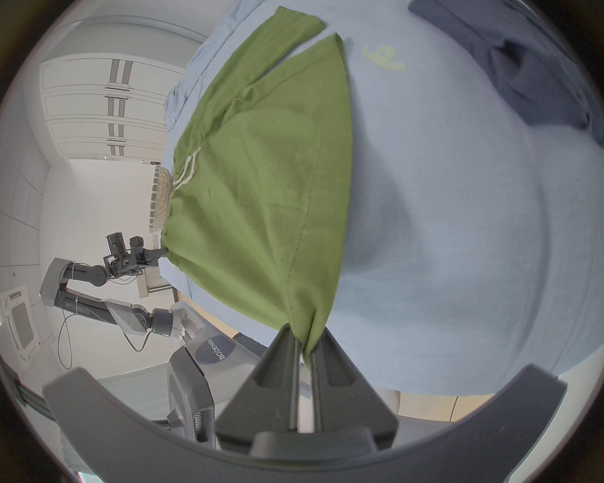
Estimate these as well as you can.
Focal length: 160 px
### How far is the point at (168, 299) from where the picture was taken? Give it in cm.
Somewhere near 266.5 cm.

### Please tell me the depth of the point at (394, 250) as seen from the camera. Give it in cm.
That's 8.4 cm.

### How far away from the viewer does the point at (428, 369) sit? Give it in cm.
It's roughly 6.7 cm from the lens.

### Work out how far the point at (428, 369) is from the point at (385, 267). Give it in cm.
It comes to 7.2 cm.

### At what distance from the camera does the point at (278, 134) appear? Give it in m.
Estimated at 0.126 m.

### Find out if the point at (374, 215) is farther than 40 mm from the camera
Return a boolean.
true

